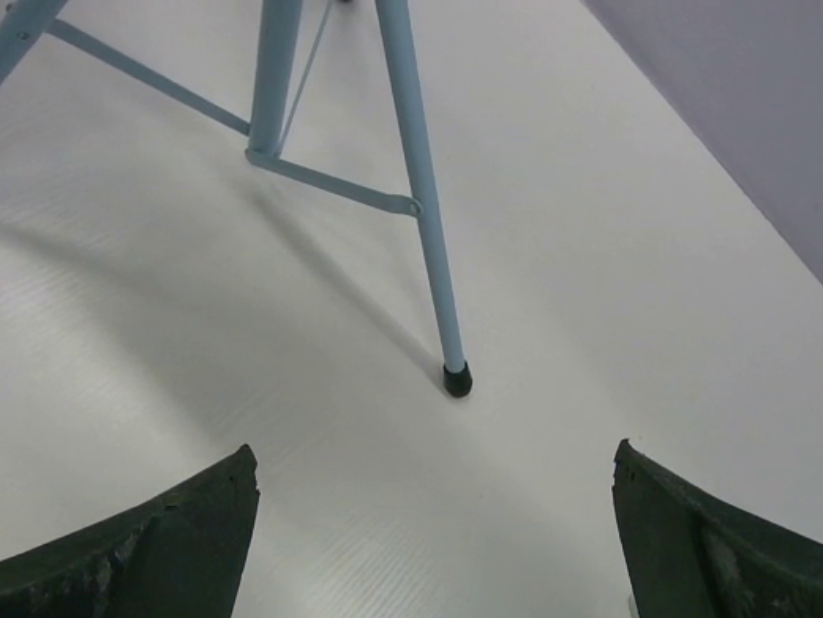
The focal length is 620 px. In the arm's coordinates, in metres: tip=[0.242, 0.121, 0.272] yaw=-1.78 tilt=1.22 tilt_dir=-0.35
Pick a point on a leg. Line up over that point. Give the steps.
Leg: pixel (417, 157)
Where the gripper would land: (297, 540)
Error right in the picture ~ 0.025 m
Error up in the picture ~ 0.170 m
Picture right, in the arm's axes = (cos(yaw), sin(yaw)) = (cos(-1.78), sin(-1.78)) = (-0.208, -0.978)
Picture up, in the arm's axes = (-sin(yaw), cos(yaw)) = (0.978, -0.208)
Move = error right * picture right + error up * picture up = 0.025 * (-0.208, -0.978) + 0.170 * (0.978, -0.208) = (0.161, -0.060) m
Target = tip + move = (0.242, 0.121) + (0.161, -0.060) = (0.403, 0.061) m
Distance to move = sqrt(0.161**2 + (-0.060)**2) = 0.172 m
Lined up before moving (within 0.02 m)? 0.172 >= 0.02, so no
